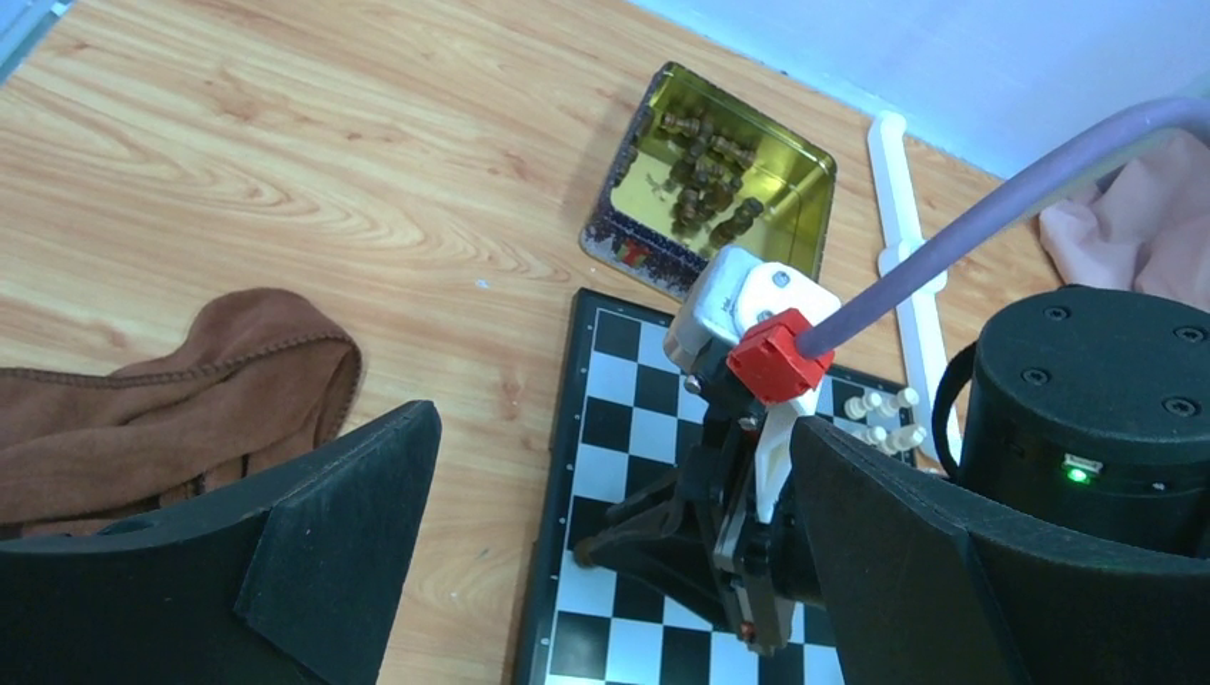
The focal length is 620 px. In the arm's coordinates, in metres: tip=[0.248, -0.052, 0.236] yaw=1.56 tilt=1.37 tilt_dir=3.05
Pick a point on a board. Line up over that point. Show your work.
Board: at (611, 634)
Going straight down, the gripper lands at: (465, 557)
Error right in the picture ≈ 0.081 m
Error up in the picture ≈ -0.036 m
Picture right, in the arm's axes = (cos(yaw), sin(yaw)) = (cos(1.56), sin(1.56)) = (0.011, 1.000)
Picture up, in the arm's axes = (-sin(yaw), cos(yaw)) = (-1.000, 0.011)
Move = error right × picture right + error up × picture up = 0.081 × (0.011, 1.000) + (-0.036) × (-1.000, 0.011) = (0.037, 0.081) m
Target = tip + move = (0.248, -0.052) + (0.037, 0.081) = (0.285, 0.029) m
Length of the move = √(0.037² + 0.081²) = 0.089 m
Lined up before moving (within 0.02 m)? 0.089 ≥ 0.02, so no
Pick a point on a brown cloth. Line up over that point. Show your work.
Brown cloth: at (123, 441)
Going straight down, the gripper lands at: (465, 557)
Error right in the picture ≈ -0.161 m
Error up in the picture ≈ 0.030 m
Picture right, in the arm's axes = (cos(yaw), sin(yaw)) = (cos(1.56), sin(1.56)) = (0.011, 1.000)
Picture up, in the arm's axes = (-sin(yaw), cos(yaw)) = (-1.000, 0.011)
Move = error right × picture right + error up × picture up = -0.161 × (0.011, 1.000) + 0.030 × (-1.000, 0.011) = (-0.032, -0.161) m
Target = tip + move = (0.248, -0.052) + (-0.032, -0.161) = (0.216, -0.213) m
Length of the move = √((-0.032)² + (-0.161)²) = 0.164 m
Lined up before moving (within 0.02 m)? 0.164 ≥ 0.02, so no
